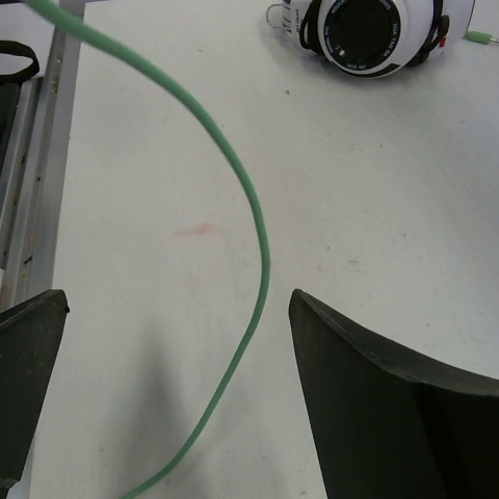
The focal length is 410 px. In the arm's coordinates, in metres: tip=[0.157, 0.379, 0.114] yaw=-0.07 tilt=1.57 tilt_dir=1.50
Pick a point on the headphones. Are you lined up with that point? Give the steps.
Headphones: pixel (371, 38)
Going straight down, the gripper lands at: (186, 396)
Gap right in the image ≈ 0.159 m
Gap up in the image ≈ 0.284 m
Image right, in the arm's axes = (cos(yaw), sin(yaw)) = (cos(-0.07), sin(-0.07)) = (0.998, -0.070)
Image up, in the arm's axes = (-sin(yaw), cos(yaw)) = (0.070, 0.998)
Move = gap right × image right + gap up × image up = 0.159 × (0.998, -0.070) + 0.284 × (0.070, 0.998) = (0.179, 0.272) m
New position = tip + move = (0.157, 0.379) + (0.179, 0.272) = (0.336, 0.651) m
Distance to move = √(0.179² + 0.272²) = 0.326 m
Lined up (within 0.02 m)? 0.326 ≥ 0.02, so no
